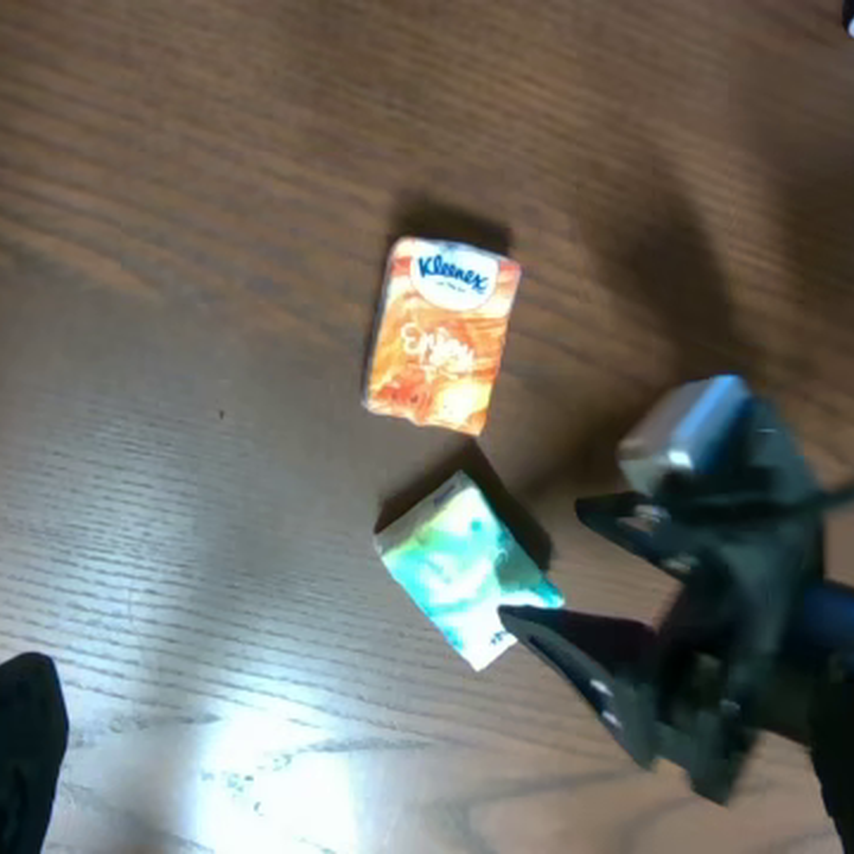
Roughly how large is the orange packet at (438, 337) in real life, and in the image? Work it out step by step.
Real size ≈ 7.4 cm
Endpoints: (419, 424), (459, 245)
Size in the image = √((459 − 419)² + (424 − 245)²) = 183 px
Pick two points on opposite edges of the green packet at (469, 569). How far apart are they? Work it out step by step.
Real size ≈ 5.1 cm
Endpoints: (421, 608), (512, 537)
Size in the image = √((512 − 421)² + (608 − 537)²) = 115 px
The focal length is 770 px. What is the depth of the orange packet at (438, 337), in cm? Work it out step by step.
Depth = focal length × real size ÷ size in the image = 770 × 7.4 ÷ 183 = 31.1 cm
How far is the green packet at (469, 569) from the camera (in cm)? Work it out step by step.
Depth = focal length × real size ÷ size in the image = 770 × 5.1 ÷ 115 = 34.1 cm
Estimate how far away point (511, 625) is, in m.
0.313
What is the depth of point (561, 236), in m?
0.348
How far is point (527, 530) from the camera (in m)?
0.370
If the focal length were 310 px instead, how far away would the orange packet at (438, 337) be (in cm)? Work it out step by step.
Depth = focal length × real size ÷ size in the image = 310 × 7.4 ÷ 183 = 12.5 cm
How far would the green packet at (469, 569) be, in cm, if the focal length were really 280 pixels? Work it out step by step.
Depth = focal length × real size ÷ size in the image = 280 × 5.1 ÷ 115 = 12.4 cm
